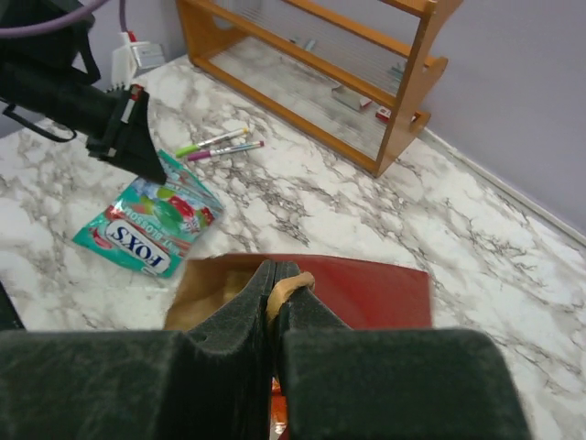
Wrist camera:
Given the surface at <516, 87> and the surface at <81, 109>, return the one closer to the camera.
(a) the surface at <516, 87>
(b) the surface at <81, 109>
(b) the surface at <81, 109>

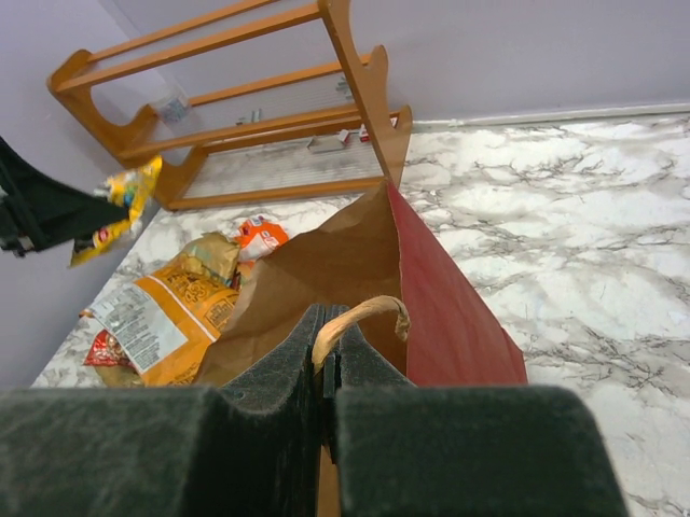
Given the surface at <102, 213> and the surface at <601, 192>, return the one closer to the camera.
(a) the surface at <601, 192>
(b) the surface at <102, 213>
(b) the surface at <102, 213>

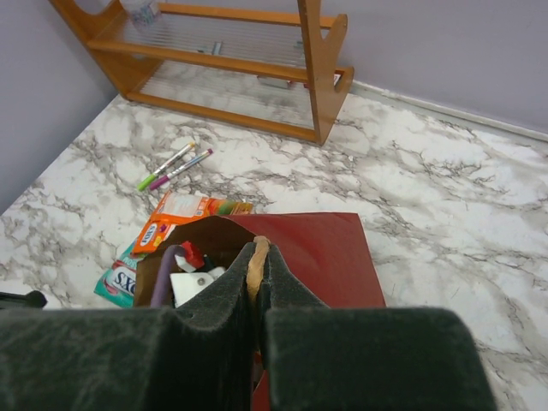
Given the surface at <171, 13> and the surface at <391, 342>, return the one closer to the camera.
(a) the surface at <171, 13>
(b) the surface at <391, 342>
(b) the surface at <391, 342>

